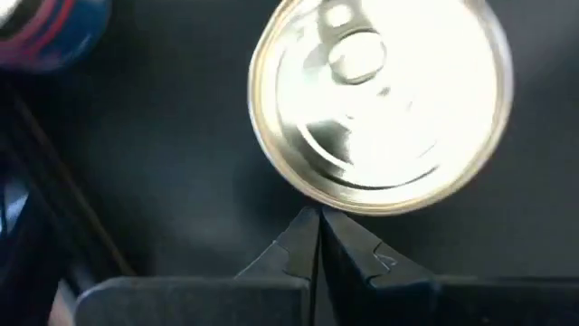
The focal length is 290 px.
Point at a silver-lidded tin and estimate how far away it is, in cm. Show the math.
Location: (381, 73)
Edge pixels: (250, 107), (509, 107)
Size in the image = 509 - 250 = 259 px
Physical size ≈ 8.7 cm
Distance = focal length × physical size / size in the image = 290 × 8.7 / 259 = 9.7 cm
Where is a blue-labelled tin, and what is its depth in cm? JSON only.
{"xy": [51, 28], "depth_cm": 12.3}
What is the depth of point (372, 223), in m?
0.138
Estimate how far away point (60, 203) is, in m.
0.140
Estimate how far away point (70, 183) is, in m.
0.148
